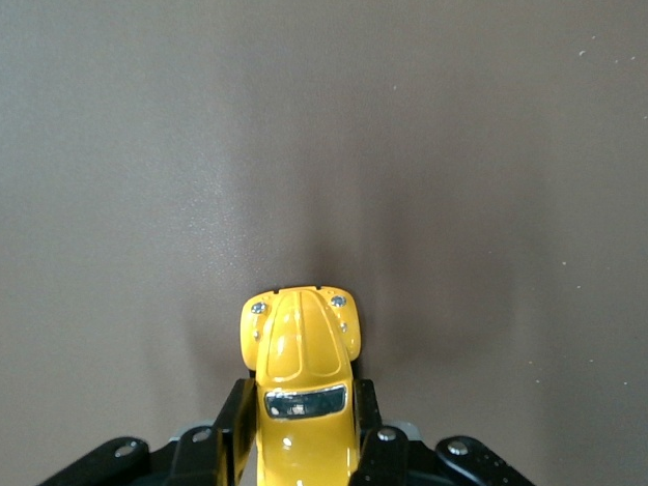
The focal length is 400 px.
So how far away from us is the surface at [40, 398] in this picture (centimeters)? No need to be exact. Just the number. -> 17
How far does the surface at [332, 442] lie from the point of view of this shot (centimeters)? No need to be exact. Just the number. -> 14
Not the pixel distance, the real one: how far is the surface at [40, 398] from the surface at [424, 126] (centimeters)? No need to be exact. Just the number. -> 20
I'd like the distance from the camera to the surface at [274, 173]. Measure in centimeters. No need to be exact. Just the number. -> 17
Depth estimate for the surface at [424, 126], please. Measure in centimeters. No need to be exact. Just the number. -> 17
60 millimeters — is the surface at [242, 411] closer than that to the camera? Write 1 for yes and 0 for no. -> 0
